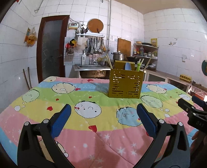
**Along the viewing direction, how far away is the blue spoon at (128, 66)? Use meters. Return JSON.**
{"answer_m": 0.382}

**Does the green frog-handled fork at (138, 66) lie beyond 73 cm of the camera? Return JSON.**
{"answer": false}

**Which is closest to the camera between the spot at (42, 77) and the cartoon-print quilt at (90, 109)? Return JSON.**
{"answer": "cartoon-print quilt at (90, 109)"}

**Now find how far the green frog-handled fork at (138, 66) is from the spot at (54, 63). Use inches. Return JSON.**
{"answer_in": 61.9}

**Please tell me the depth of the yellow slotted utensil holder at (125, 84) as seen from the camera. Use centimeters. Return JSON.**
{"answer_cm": 33.9}

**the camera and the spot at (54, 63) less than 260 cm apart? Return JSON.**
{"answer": true}

